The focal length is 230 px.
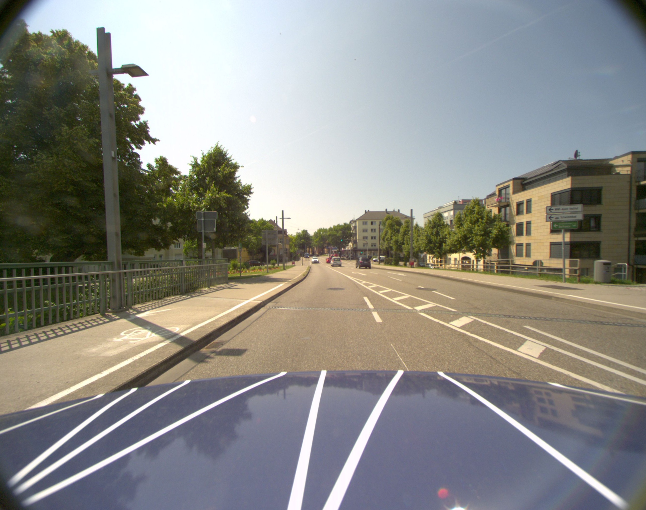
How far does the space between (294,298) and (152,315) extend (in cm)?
461

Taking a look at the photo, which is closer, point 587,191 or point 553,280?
point 553,280

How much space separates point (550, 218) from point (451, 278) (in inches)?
233

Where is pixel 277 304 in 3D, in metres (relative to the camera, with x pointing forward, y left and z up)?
(7.98, 1.67, -1.67)

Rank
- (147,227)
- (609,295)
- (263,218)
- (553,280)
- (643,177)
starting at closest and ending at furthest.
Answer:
(609,295), (553,280), (147,227), (643,177), (263,218)

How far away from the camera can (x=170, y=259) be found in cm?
4938

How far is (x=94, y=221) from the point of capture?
13206 mm

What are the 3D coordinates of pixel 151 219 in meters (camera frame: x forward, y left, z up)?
(14.72, 11.20, 2.47)

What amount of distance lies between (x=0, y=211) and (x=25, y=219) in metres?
1.18

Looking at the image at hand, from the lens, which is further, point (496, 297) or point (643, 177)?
point (643, 177)

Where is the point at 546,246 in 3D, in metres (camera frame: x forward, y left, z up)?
(25.30, -24.78, 1.27)

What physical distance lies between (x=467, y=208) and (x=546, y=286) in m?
13.1

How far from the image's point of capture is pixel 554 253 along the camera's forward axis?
24.5 metres

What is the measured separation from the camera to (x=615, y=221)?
2235 cm

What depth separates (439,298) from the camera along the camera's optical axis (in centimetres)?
826

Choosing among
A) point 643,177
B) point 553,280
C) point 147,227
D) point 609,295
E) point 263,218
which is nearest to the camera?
point 609,295

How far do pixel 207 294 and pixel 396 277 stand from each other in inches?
496

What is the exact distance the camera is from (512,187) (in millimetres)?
30205

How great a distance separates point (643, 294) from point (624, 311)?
4140 millimetres

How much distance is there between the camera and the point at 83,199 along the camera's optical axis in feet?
44.7

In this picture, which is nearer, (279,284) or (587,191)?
(279,284)

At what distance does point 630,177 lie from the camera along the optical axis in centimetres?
2212

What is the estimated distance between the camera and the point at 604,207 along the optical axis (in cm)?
2241
